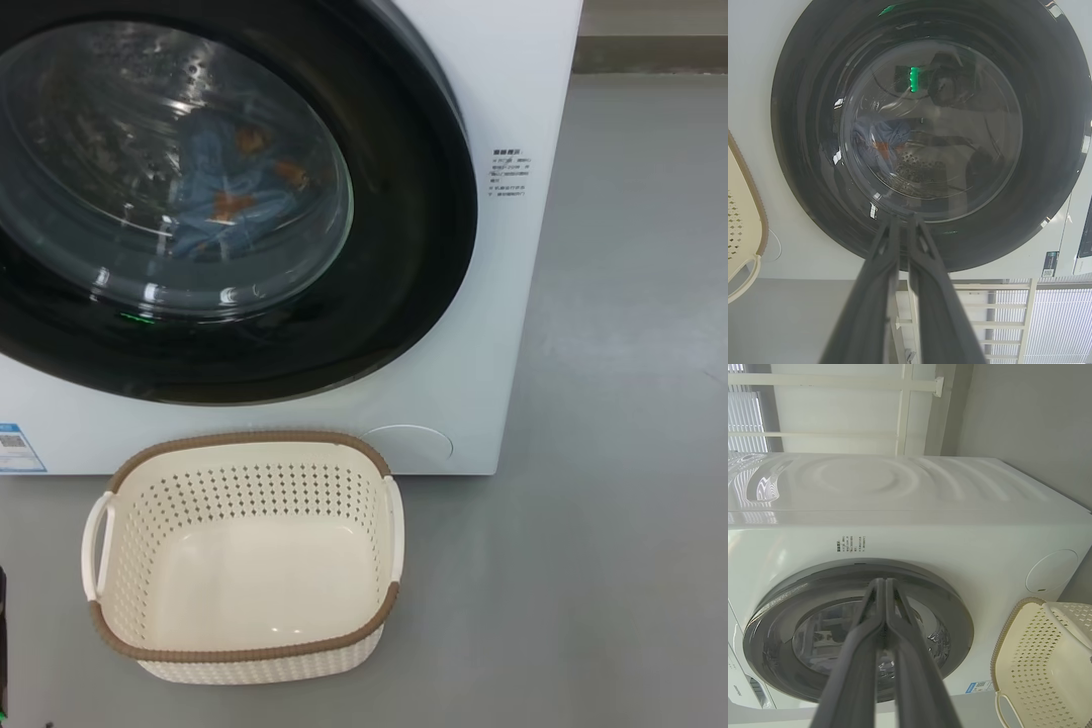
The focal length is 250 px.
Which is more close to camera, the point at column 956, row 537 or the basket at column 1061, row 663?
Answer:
point at column 956, row 537
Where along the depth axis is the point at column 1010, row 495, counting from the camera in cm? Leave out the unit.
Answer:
57.2
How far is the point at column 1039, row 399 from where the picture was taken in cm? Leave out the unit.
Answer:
70.3
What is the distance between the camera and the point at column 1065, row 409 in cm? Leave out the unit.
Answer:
61.8
